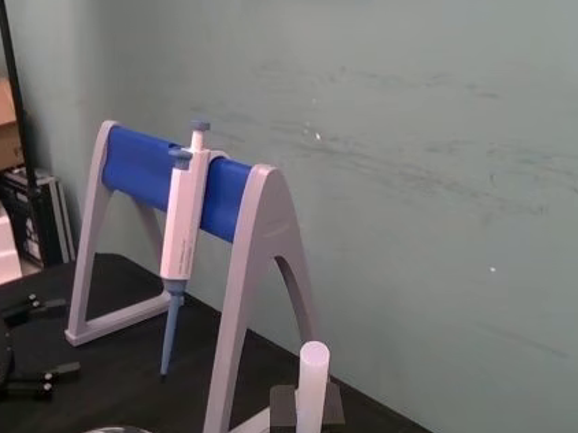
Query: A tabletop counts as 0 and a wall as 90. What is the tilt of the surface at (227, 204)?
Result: 74°
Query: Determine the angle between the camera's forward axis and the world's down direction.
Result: 69°
